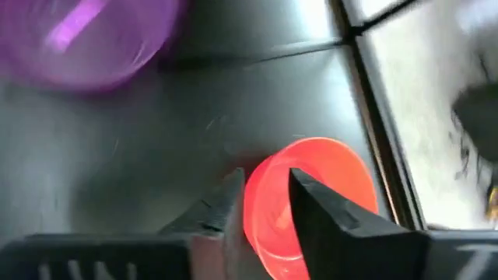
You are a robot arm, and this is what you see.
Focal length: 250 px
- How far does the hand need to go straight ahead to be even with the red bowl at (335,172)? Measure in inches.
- 3.9 in
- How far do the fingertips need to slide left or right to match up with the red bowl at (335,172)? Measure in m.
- right by 0.064 m
